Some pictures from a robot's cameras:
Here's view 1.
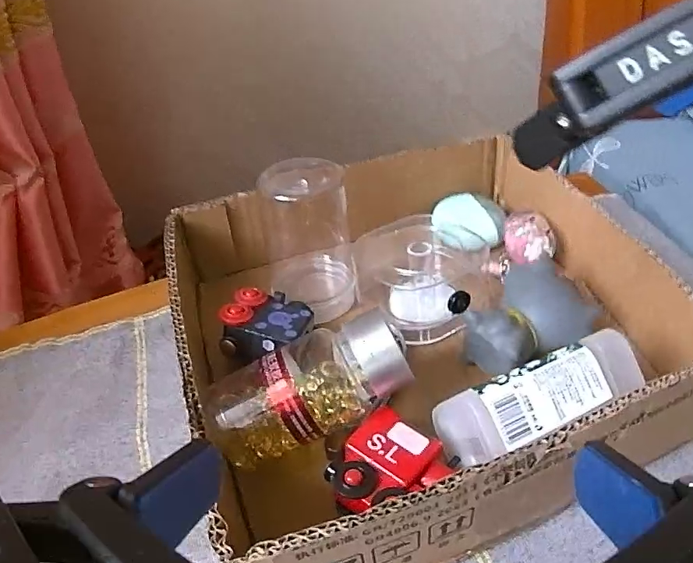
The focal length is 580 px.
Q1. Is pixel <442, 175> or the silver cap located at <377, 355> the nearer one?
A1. The silver cap located at <377, 355>.

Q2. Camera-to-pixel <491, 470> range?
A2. 20.1 centimetres.

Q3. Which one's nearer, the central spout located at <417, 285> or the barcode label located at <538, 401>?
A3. The barcode label.

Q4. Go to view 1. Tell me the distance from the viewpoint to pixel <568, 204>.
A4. 35.4 centimetres.

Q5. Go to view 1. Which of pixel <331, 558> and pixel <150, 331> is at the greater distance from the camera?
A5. Pixel <150, 331>.

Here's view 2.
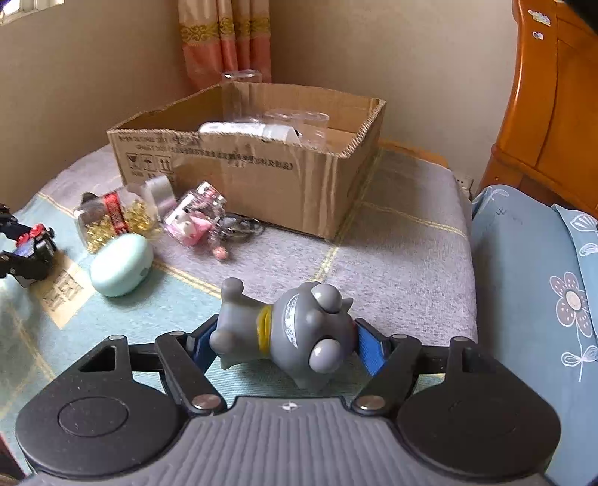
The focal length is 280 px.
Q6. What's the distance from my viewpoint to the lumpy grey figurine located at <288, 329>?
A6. 10.8 centimetres.

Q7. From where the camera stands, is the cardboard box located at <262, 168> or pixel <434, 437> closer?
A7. Pixel <434, 437>.

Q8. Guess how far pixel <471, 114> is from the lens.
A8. 63.1 centimetres.

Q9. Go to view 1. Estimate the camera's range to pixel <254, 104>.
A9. 88.4 centimetres.

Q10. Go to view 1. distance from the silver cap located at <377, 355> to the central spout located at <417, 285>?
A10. 8.2 centimetres.

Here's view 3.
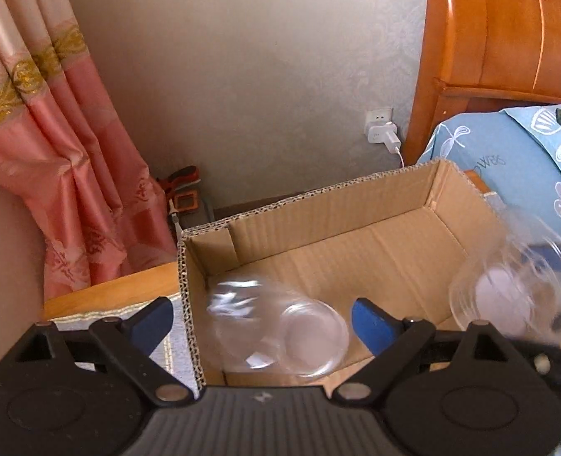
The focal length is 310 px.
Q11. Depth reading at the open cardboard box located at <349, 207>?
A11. 26.3 centimetres.

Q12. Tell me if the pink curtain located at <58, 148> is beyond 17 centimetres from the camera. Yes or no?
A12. Yes.

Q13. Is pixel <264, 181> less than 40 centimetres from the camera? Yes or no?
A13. No.

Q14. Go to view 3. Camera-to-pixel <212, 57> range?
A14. 60.7 centimetres.

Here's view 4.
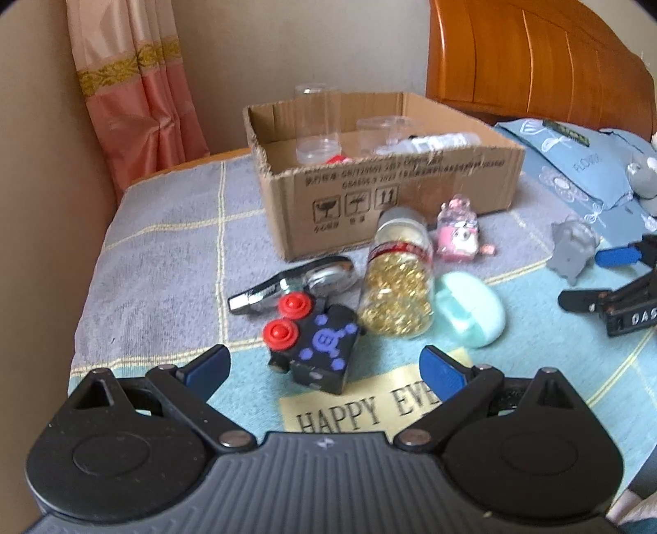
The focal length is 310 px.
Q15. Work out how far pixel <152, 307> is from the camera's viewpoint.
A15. 20.8 centimetres.

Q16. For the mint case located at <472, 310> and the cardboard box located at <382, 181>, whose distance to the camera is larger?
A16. The cardboard box.

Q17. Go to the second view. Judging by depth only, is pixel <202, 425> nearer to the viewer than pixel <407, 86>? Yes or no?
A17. Yes.

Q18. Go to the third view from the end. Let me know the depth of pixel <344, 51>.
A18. 70.2 centimetres.

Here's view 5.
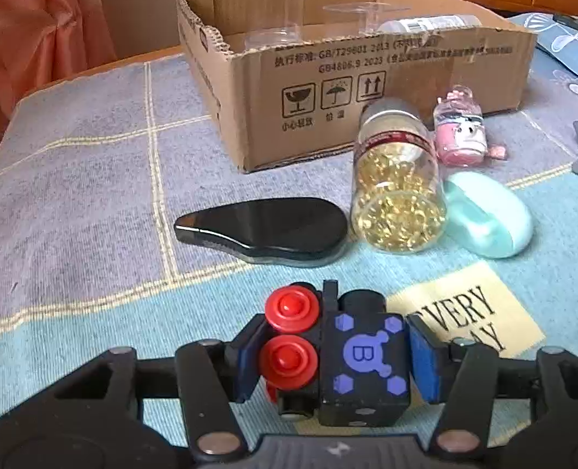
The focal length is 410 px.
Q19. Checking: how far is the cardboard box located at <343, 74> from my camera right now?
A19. 21.9 centimetres.

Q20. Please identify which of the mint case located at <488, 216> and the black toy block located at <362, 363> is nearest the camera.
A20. The black toy block.

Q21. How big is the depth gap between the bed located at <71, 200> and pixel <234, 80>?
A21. 3.0 centimetres.

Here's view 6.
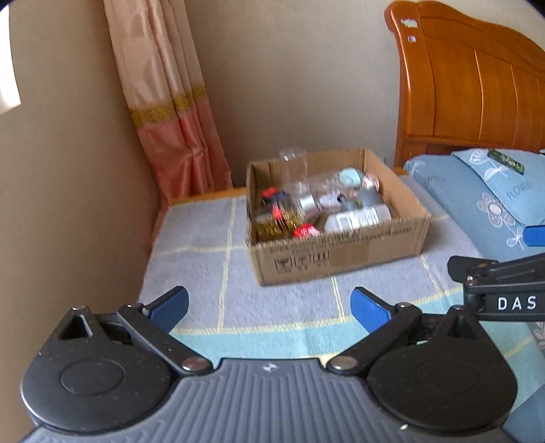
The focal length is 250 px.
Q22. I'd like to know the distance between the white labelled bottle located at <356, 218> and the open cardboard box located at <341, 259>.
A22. 5.7 centimetres.

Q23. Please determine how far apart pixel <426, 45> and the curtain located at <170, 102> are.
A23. 87.7 centimetres.

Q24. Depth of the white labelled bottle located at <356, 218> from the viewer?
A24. 31.3 centimetres.

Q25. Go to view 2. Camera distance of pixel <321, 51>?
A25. 73.3 centimetres.

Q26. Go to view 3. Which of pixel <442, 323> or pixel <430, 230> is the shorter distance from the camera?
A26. Pixel <442, 323>.

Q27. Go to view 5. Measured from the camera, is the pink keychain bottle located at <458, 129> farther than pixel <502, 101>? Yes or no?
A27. No.

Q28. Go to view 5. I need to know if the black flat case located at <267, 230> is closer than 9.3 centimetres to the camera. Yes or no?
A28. No.

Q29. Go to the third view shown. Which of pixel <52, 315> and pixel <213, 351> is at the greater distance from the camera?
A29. Pixel <52, 315>.

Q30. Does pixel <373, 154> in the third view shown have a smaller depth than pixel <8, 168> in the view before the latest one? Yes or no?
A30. No.

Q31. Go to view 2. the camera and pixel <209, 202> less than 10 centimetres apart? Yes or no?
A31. No.

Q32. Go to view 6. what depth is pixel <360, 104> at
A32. 88.8 centimetres.

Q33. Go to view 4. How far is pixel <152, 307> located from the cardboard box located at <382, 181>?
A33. 19.7 centimetres.

